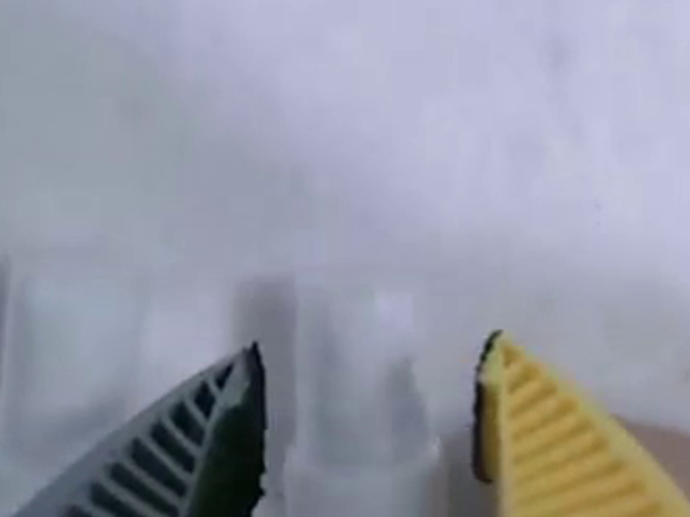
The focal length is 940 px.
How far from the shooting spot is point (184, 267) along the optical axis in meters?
0.144

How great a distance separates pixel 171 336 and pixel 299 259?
23mm

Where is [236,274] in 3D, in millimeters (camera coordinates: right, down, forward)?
(-17, 2, 145)

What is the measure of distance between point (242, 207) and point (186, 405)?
3.8 centimetres

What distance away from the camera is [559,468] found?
105 mm

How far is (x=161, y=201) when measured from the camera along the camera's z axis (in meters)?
0.142

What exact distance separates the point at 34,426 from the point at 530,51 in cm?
9.4

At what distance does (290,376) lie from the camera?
15.0cm

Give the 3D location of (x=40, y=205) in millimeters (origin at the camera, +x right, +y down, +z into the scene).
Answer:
(-45, -8, 140)

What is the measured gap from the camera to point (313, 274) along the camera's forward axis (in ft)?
0.482

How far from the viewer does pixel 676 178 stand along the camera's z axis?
0.150 meters

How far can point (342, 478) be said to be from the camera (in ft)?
0.435

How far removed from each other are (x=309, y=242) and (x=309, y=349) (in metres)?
0.016

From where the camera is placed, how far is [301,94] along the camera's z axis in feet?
0.462

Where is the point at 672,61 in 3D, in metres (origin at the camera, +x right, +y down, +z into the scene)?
(0.051, -0.031, 0.146)

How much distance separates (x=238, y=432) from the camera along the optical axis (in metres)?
0.116

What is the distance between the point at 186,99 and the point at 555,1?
5.8cm

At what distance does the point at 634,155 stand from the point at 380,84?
0.138ft
